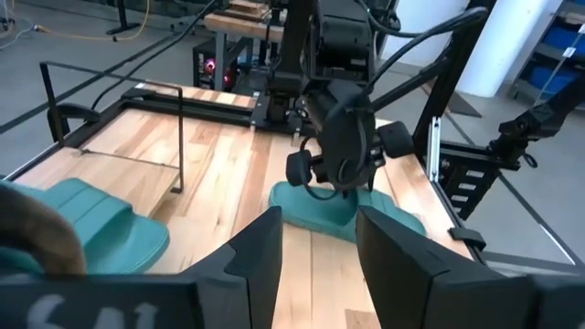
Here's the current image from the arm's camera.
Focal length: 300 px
Which ways, and how much each, should the gripper shift so its fingertips land on the carried teal slide at (x=124, y=238)?
left by 0.197 m, down by 0.128 m, forward by 0.177 m

